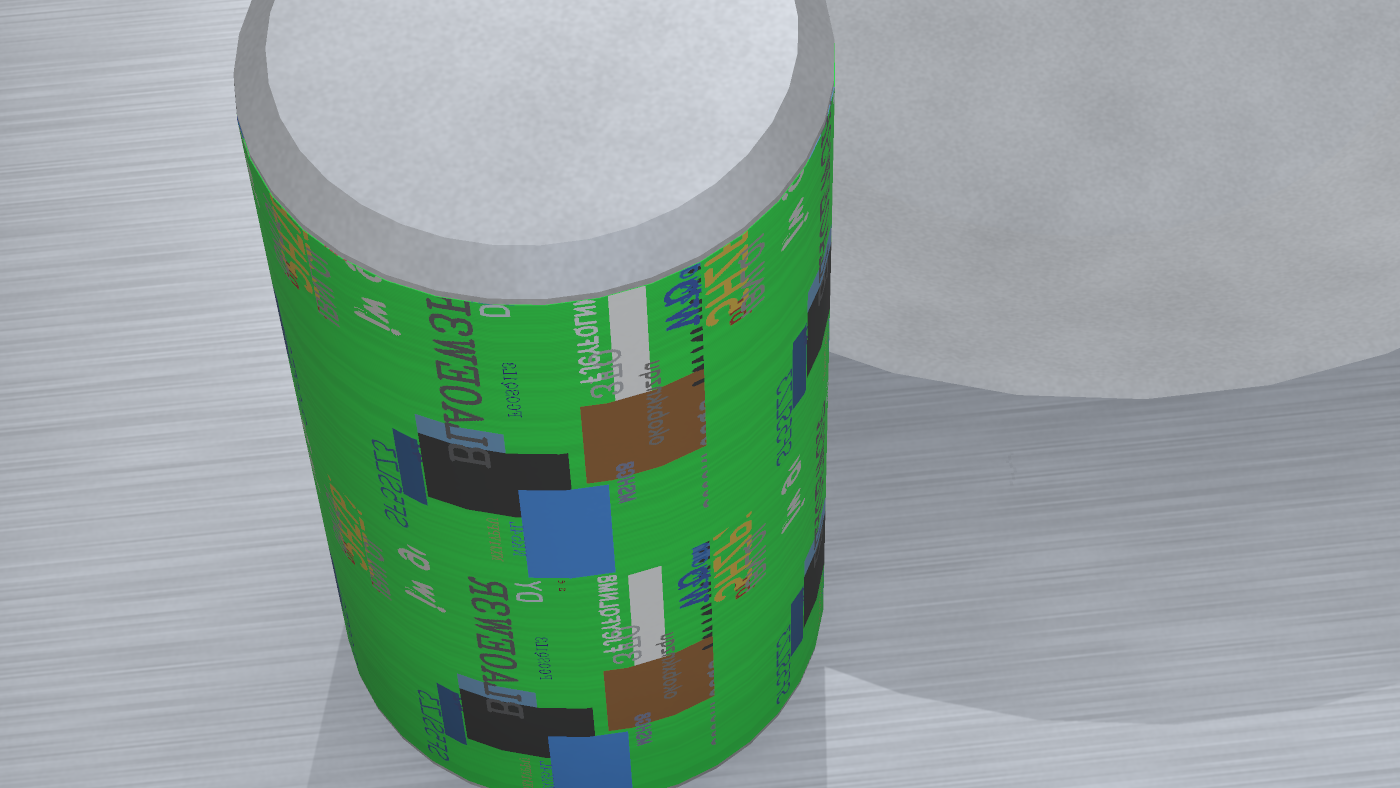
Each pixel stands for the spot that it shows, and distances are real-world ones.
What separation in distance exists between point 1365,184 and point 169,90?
184 mm

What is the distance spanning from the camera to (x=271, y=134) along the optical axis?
1.154 ft

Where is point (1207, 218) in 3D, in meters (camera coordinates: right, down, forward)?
(0.076, -0.026, 0.489)

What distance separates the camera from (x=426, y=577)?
39.6 cm

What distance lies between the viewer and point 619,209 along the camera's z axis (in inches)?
13.52

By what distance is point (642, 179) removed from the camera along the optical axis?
346 mm

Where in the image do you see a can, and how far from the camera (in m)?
(558, 361), 0.351 m

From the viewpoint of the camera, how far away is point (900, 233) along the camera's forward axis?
1.590ft

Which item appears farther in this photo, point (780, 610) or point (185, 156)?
point (185, 156)

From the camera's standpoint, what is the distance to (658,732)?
423 mm

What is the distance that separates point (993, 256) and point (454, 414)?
141mm

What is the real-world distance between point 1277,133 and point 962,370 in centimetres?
7.9

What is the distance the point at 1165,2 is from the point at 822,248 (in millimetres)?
158

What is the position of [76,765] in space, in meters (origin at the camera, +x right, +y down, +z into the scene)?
(-0.084, 0.050, 0.445)

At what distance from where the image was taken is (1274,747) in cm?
44.3

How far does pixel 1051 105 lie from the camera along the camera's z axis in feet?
1.647

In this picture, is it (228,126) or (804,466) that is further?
(228,126)
